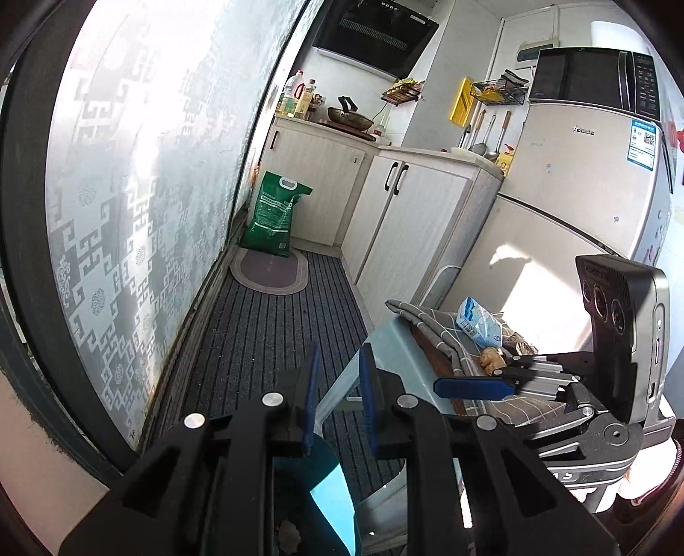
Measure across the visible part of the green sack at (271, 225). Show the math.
True span ~ 40.9 cm
Edge pixels: (262, 251), (289, 179)
Apparent span = sqrt((289 - 262)**2 + (251 - 179)**2) = 77 px
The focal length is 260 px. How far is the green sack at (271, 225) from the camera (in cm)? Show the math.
Depth = focal length * true span / apparent span = 260 * 40.9 / 77 = 138.1 cm
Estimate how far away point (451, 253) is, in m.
0.681
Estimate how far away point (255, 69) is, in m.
0.494
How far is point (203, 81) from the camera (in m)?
0.270
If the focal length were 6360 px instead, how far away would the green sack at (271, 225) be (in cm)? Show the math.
Depth = focal length * true span / apparent span = 6360 * 40.9 / 77 = 3378.2 cm
